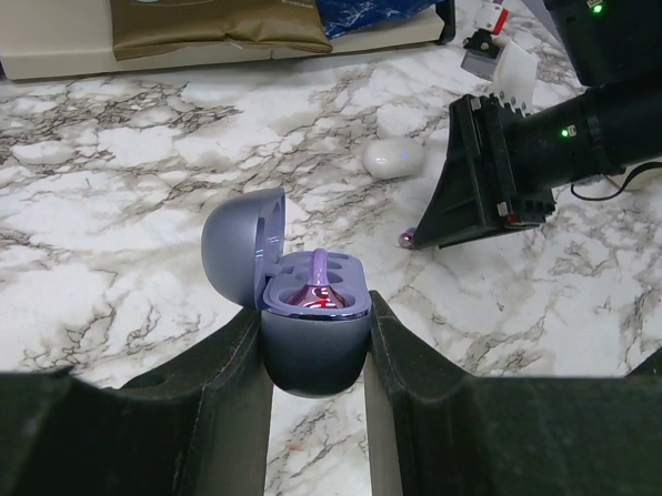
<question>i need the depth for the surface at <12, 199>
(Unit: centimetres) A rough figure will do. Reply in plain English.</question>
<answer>It's about 31 centimetres away.</answer>
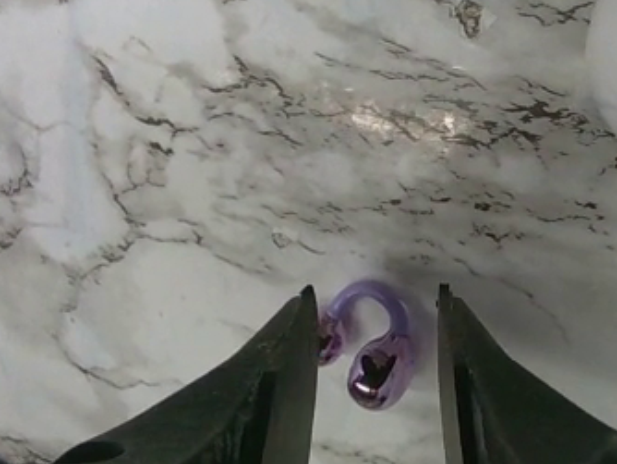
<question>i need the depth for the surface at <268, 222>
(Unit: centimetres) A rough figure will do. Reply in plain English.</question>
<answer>It's about 18 centimetres away.</answer>
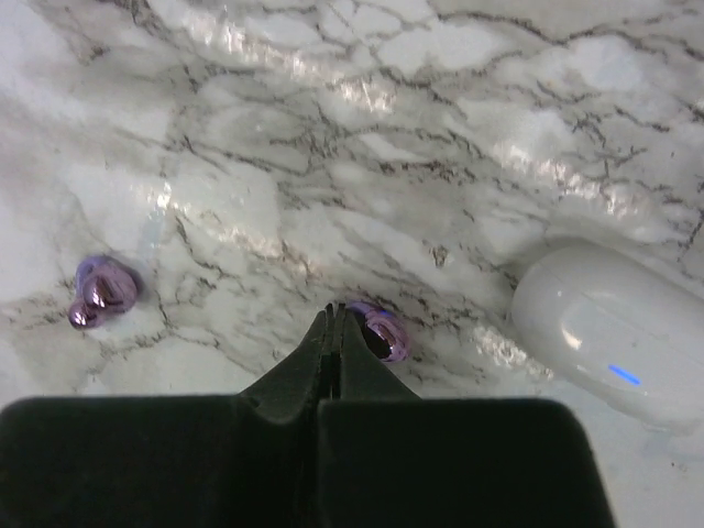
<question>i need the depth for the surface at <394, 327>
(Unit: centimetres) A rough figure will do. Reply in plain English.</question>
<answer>It's about 14 centimetres away.</answer>
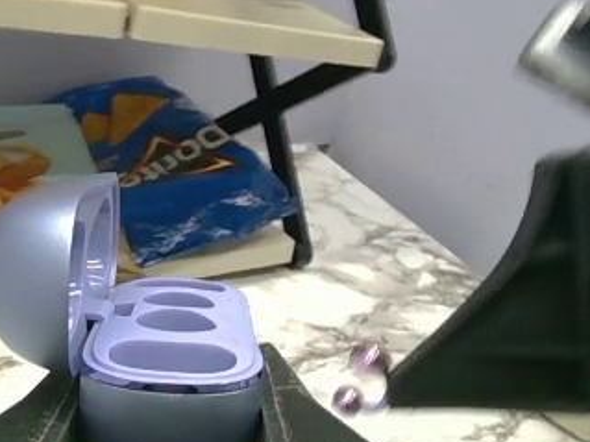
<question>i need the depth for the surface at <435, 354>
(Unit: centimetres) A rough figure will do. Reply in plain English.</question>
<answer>It's about 30 centimetres away.</answer>
